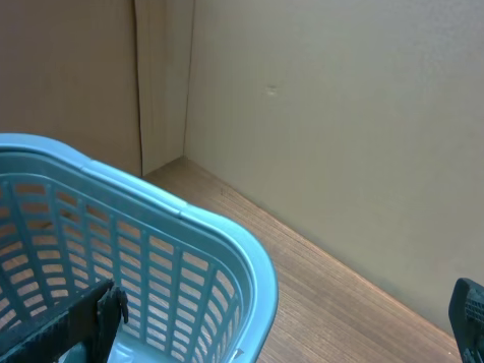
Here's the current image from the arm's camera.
1. How far to the side of the end effector does the blue basket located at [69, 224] lie? No need to be exact.
Left: 217 mm
2. Can you tell how far the blue basket is from the camera? No need to be exact.
Approx. 329 mm
